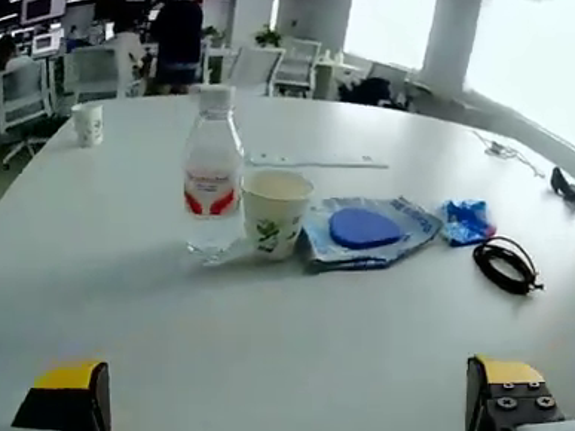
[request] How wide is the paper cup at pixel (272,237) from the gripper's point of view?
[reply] 5.6cm
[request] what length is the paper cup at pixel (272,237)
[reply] 9.6cm
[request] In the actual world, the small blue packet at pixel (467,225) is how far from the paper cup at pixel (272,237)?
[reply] 34.9cm
